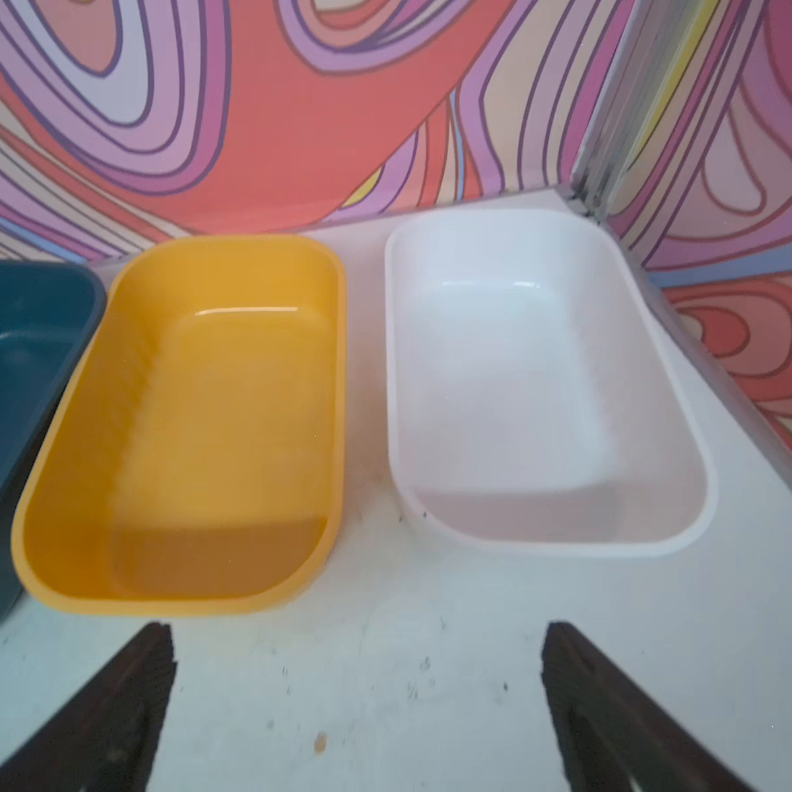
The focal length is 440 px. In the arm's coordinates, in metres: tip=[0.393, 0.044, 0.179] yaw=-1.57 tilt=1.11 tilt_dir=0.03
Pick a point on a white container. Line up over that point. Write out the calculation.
White container: pixel (550, 452)
Where the gripper would land: (363, 707)
Error right in the image: about 0.129 m
Error up in the image: about 0.132 m
Image right, in the arm's axes = (cos(yaw), sin(yaw)) = (cos(-1.57), sin(-1.57)) = (0.001, -1.000)
Image up, in the arm's axes = (-sin(yaw), cos(yaw)) = (1.000, 0.001)
Move = error right * image right + error up * image up = 0.129 * (0.001, -1.000) + 0.132 * (1.000, 0.001) = (0.132, -0.129) m
New position = tip + move = (0.393, 0.044) + (0.132, -0.129) = (0.525, -0.085) m
Length of the move = sqrt(0.132^2 + (-0.129)^2) = 0.185 m
Lined up already (within 0.02 m)? 0.185 >= 0.02, so no
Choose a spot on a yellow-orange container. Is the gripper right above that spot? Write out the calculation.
Yellow-orange container: pixel (181, 507)
Where the gripper would land: (363, 707)
Error right in the image: about -0.114 m
Error up in the image: about 0.101 m
Image right, in the arm's axes = (cos(yaw), sin(yaw)) = (cos(-1.57), sin(-1.57)) = (0.001, -1.000)
Image up, in the arm's axes = (-sin(yaw), cos(yaw)) = (1.000, 0.001)
Move = error right * image right + error up * image up = -0.114 * (0.001, -1.000) + 0.101 * (1.000, 0.001) = (0.101, 0.114) m
New position = tip + move = (0.393, 0.044) + (0.101, 0.114) = (0.494, 0.158) m
Length of the move = sqrt(0.101^2 + 0.114^2) = 0.152 m
Lined up (within 0.02 m)? 0.152 >= 0.02, so no
